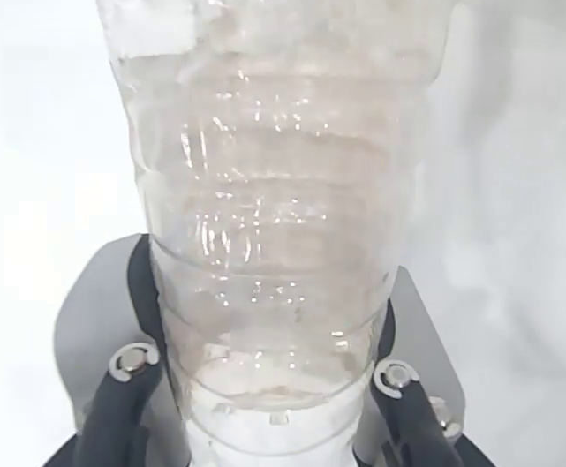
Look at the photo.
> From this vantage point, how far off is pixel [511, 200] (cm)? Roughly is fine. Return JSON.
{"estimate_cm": 14}
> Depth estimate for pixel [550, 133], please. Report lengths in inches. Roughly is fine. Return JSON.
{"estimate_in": 5}
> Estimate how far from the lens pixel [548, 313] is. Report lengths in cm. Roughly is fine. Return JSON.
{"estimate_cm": 15}
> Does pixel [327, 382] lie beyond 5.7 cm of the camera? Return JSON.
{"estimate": true}
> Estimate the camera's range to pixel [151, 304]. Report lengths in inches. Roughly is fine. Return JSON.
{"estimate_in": 4}
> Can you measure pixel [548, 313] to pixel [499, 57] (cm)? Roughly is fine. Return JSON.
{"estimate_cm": 9}
